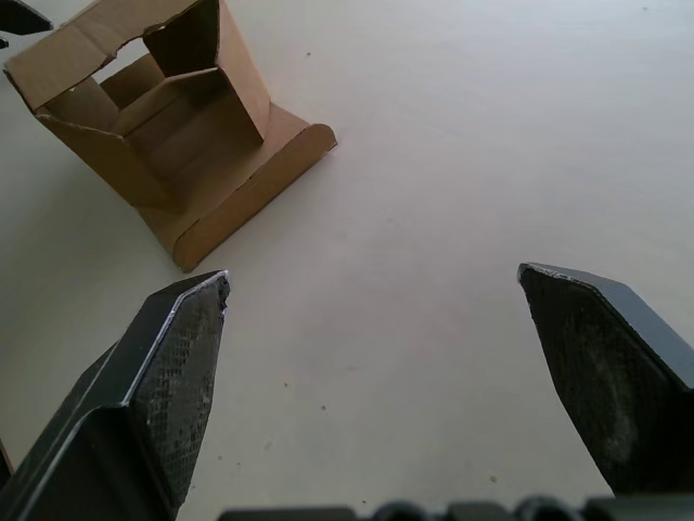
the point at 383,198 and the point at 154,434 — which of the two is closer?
the point at 154,434

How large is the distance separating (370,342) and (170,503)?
3.57 inches

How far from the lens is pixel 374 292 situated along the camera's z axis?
161mm

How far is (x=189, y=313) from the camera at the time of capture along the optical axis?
7.6 centimetres

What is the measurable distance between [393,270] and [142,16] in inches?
6.37

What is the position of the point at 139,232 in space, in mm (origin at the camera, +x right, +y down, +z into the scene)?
(-112, -15, 230)

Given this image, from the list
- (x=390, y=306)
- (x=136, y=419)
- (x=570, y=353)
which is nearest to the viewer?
(x=136, y=419)

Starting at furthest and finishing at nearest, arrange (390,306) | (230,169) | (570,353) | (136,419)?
1. (230,169)
2. (390,306)
3. (570,353)
4. (136,419)

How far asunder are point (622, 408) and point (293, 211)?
160mm

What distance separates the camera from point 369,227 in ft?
0.593

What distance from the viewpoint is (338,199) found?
197mm

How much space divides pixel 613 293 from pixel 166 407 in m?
0.077

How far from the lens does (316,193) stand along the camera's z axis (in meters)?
0.204

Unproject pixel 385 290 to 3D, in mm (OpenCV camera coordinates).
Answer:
(14, 11, 160)

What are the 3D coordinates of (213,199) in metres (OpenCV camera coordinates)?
(-0.064, -0.029, 0.204)

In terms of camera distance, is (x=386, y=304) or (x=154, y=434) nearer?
(x=154, y=434)

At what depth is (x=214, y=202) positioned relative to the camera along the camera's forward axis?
201mm

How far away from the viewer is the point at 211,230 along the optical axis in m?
0.201

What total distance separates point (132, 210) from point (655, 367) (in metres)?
0.249

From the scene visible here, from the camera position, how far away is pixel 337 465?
0.129 meters

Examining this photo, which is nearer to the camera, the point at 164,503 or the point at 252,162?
the point at 164,503

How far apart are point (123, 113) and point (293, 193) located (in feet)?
0.470

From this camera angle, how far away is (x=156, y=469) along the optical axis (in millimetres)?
62
